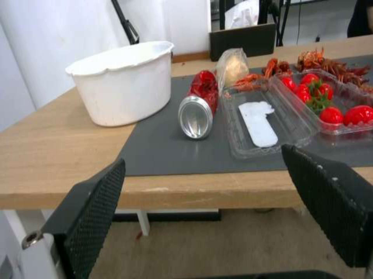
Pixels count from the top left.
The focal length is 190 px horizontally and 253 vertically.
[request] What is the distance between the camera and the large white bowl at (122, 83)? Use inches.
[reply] 13.6 inches from the camera.
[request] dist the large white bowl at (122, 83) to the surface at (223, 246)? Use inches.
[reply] Looks like 34.8 inches.
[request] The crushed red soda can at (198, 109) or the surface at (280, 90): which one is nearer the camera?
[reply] The crushed red soda can at (198, 109) is closer to the camera.
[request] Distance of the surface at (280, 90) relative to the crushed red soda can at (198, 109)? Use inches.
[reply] The distance is about 6.7 inches.
